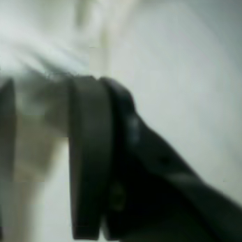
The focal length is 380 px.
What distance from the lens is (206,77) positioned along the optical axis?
16.7 centimetres

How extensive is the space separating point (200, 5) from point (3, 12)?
0.283 ft

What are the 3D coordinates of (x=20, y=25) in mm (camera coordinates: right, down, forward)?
(-33, -31, 119)

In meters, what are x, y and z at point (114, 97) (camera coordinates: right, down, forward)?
(-0.002, -0.006, 0.098)

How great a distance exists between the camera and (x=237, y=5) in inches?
6.72

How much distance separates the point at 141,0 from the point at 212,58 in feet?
0.126

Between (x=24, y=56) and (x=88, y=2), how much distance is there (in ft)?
0.092

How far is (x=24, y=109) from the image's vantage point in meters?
0.120

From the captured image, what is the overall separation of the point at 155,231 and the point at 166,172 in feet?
0.043

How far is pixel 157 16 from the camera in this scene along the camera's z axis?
0.534ft

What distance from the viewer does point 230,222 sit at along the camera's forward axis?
0.069m

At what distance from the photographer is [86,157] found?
3.45 inches

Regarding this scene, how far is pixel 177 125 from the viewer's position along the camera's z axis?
163 millimetres

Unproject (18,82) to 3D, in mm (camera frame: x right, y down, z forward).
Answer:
(-33, -13, 118)

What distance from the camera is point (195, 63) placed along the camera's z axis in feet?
0.546

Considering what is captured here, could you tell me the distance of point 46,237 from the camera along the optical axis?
0.505 ft
